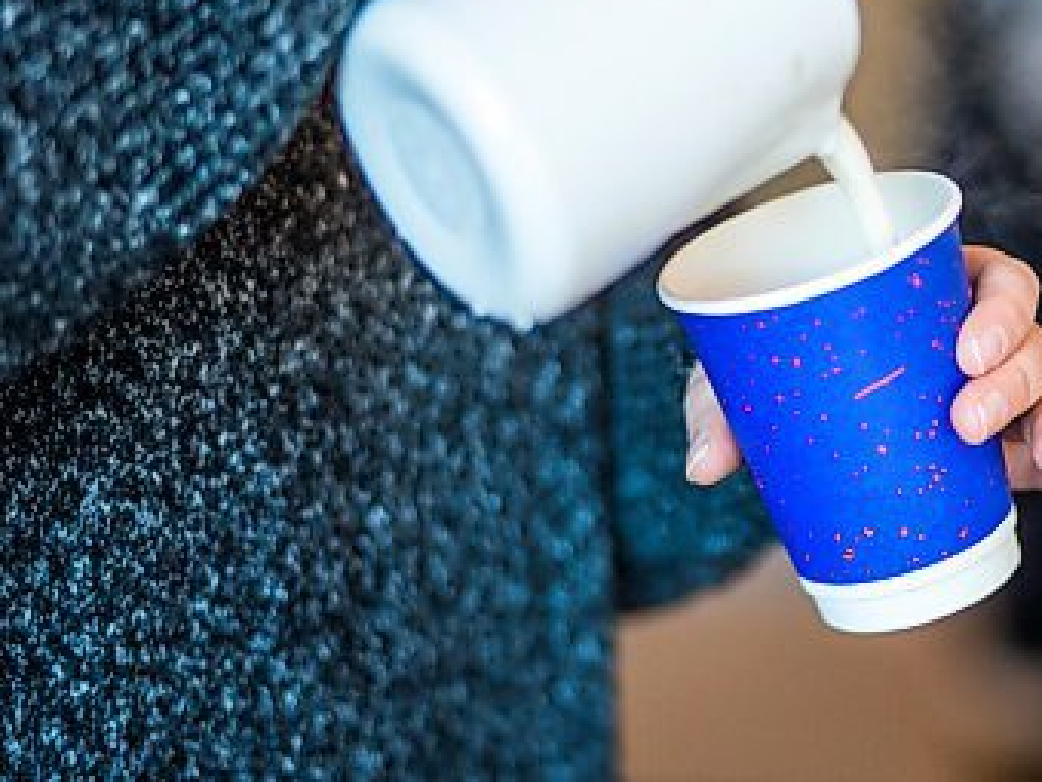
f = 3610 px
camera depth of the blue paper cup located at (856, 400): 35.4 inches
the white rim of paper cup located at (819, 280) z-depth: 35.1 inches
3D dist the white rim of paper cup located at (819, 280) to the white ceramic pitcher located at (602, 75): 3.1 inches
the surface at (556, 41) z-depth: 33.6 inches
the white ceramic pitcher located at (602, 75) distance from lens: 33.8 inches
